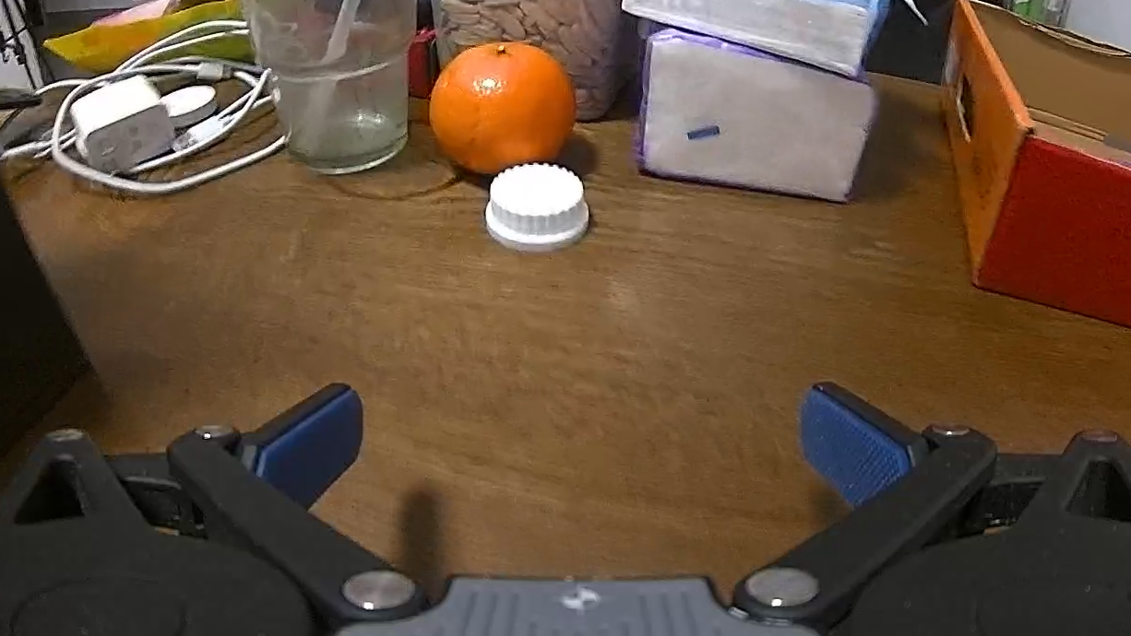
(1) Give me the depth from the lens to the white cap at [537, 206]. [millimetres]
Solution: around 264 millimetres
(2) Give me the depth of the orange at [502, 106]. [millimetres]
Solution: around 283 millimetres
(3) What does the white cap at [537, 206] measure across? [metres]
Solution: around 0.040 metres
